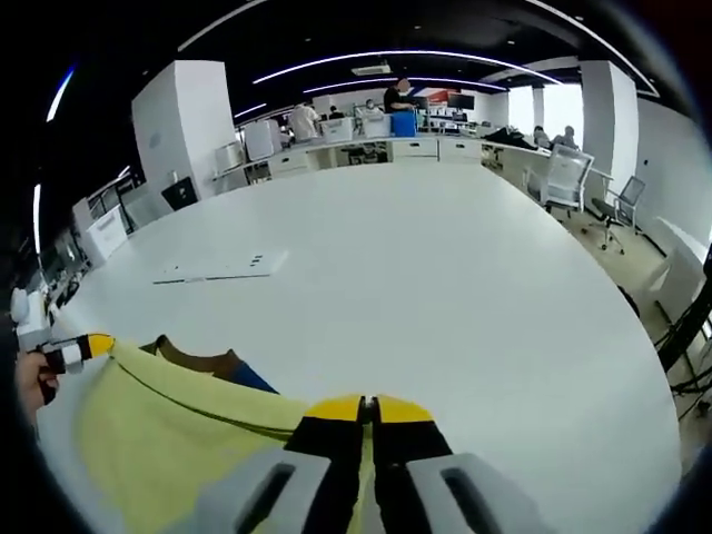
Can you measure the surface at (535, 233) to the surface at (286, 161)?
A. 2123 mm
B. 1213 mm
A

which one is more distant the surface at (412, 316) or the surface at (286, 161)
A. the surface at (286, 161)
B. the surface at (412, 316)
A

Distance of the surface at (244, 336) from the lens?
A. 192 mm
B. 316 mm
A

Distance, the surface at (412, 316) to the surface at (244, 336)?
A. 285 mm
B. 152 mm
B

how far between the surface at (460, 144) and the surface at (364, 310)
A. 1198 mm
B. 696 mm
C. 3555 mm
D. 2064 mm
D

